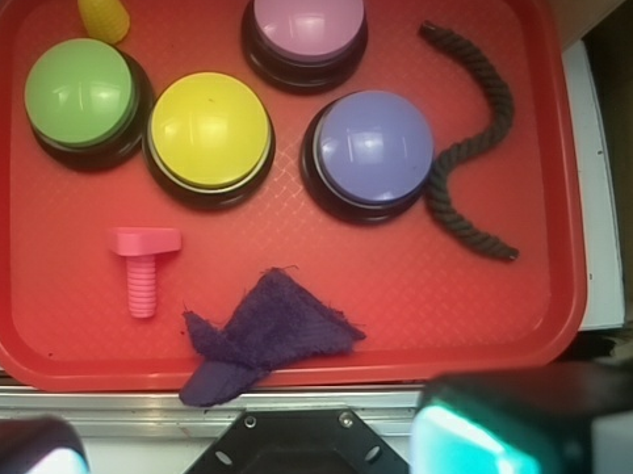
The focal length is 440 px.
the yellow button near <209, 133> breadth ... 7.6 cm.
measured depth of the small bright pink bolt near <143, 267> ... 27.8 cm.
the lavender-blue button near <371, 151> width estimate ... 7.6 cm.
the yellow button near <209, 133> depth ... 26.4 cm.
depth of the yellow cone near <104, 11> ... 28.4 cm.
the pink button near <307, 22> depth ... 27.4 cm.
